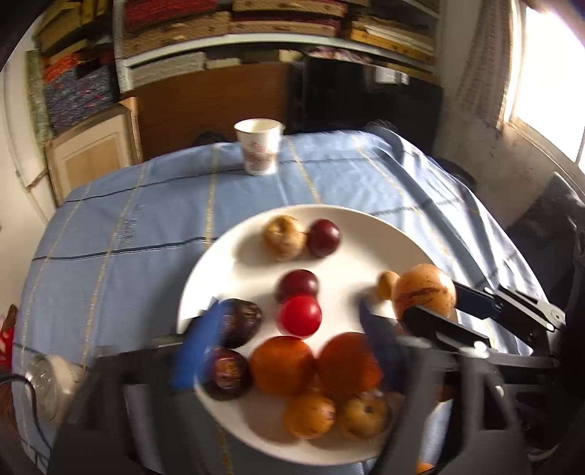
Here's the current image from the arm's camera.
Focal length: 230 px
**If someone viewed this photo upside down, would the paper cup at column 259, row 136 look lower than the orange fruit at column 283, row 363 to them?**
Yes

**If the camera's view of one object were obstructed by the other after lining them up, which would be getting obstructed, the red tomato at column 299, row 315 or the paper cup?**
The paper cup

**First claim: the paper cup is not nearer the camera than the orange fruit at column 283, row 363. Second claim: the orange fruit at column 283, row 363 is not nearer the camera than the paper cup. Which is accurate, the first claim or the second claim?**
The first claim

